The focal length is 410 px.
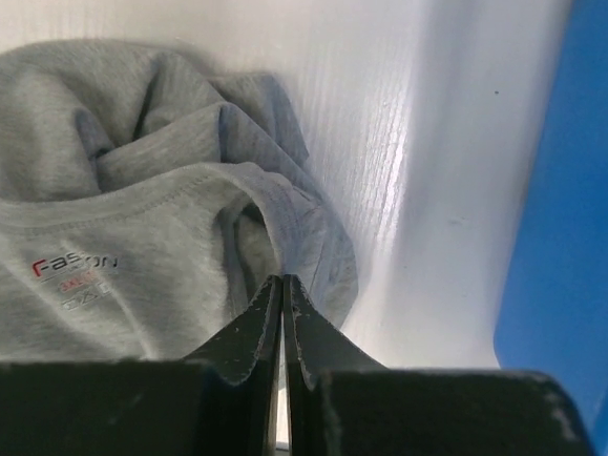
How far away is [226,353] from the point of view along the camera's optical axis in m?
0.080

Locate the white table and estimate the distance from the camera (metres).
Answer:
(377, 98), 0.200 metres

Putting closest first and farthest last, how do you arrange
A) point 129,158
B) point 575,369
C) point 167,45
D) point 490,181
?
point 575,369 < point 129,158 < point 167,45 < point 490,181

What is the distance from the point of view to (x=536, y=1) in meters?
0.186

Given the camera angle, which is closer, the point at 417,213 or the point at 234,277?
the point at 234,277

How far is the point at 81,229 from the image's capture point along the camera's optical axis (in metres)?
0.156

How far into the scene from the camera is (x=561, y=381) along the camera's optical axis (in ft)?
0.474

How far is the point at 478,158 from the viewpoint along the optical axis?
0.689 feet

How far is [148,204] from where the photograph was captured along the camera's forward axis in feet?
0.528

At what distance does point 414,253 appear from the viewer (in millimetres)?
228

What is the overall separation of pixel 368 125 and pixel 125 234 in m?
0.124

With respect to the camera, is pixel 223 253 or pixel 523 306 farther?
pixel 523 306

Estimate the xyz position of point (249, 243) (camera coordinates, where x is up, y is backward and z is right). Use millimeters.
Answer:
(-7, -184, -24)

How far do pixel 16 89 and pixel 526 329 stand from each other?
0.858ft

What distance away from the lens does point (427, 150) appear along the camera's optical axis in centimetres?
20.9

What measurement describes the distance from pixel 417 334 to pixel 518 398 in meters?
0.225

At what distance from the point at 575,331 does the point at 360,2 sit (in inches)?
6.26

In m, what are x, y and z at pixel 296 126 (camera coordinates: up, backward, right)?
(0.050, -0.202, -0.004)
